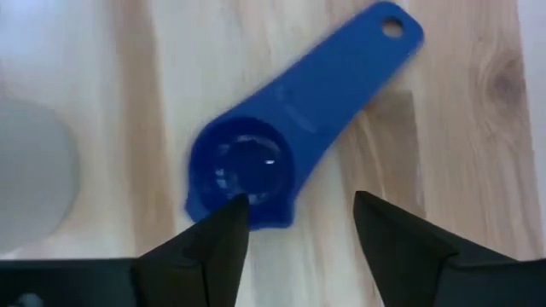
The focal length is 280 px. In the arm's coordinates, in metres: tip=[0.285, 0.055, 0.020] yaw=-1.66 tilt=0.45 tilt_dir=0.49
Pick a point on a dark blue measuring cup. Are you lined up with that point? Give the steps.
Dark blue measuring cup: at (260, 146)
Going straight down, the gripper lands at: (313, 193)
Offset right in the picture ≈ -0.022 m
Offset up in the picture ≈ 0.024 m
Picture right, in the arm's axes = (cos(yaw), sin(yaw)) = (cos(-1.66), sin(-1.66)) = (-0.089, -0.996)
Picture up, in the arm's axes = (-sin(yaw), cos(yaw)) = (0.996, -0.089)
Move = offset right · picture right + offset up · picture up = -0.022 · (-0.089, -0.996) + 0.024 · (0.996, -0.089) = (0.026, 0.020) m
New position = tip + move = (0.285, 0.055) + (0.026, 0.020) = (0.311, 0.075) m
Length of the move = √(0.026² + 0.020²) = 0.033 m
Lined up (within 0.02 m)? 0.033 ≥ 0.02, so no
